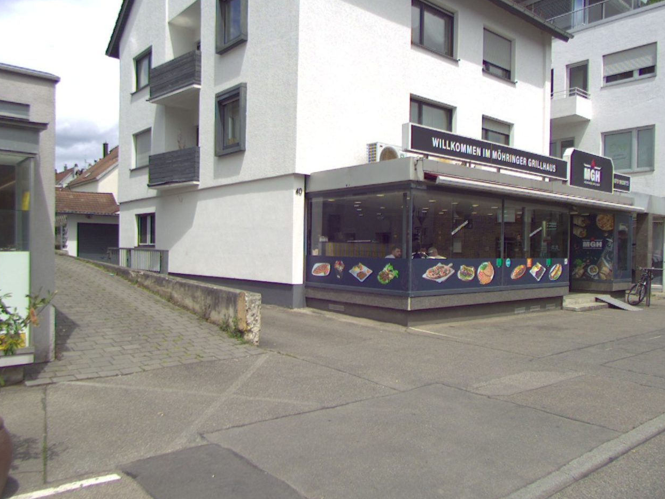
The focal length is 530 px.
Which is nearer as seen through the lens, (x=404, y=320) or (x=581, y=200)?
(x=404, y=320)

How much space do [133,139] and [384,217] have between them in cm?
1015

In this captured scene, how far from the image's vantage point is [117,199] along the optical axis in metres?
19.7

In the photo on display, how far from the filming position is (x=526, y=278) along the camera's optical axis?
12815 millimetres

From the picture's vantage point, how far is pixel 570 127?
2427 centimetres

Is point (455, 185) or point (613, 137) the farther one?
point (613, 137)

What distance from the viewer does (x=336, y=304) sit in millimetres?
11661

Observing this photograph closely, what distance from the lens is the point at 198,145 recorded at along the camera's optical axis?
1494cm

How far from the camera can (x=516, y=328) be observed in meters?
10.5

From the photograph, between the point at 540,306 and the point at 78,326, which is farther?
the point at 540,306

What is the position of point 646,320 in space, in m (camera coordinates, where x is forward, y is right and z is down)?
(12.37, 6.89, 1.52)

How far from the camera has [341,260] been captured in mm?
11424

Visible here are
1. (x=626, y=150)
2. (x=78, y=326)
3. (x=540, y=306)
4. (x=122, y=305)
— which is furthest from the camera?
(x=626, y=150)

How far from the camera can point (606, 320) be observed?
12.2 meters

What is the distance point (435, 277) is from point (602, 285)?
8.69 meters

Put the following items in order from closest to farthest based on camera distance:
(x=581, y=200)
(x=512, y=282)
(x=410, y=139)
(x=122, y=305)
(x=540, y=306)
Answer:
(x=122, y=305)
(x=410, y=139)
(x=512, y=282)
(x=540, y=306)
(x=581, y=200)

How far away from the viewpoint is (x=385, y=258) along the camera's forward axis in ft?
34.5

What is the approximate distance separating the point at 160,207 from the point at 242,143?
5366mm

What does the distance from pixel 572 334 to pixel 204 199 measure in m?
9.83

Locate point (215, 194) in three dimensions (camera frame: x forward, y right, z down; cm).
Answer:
(1446, -324, -147)

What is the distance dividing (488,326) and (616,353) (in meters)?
2.67

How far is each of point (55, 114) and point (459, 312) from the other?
27.6 feet

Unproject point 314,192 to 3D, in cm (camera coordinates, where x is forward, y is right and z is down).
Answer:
(1206, -43, -123)
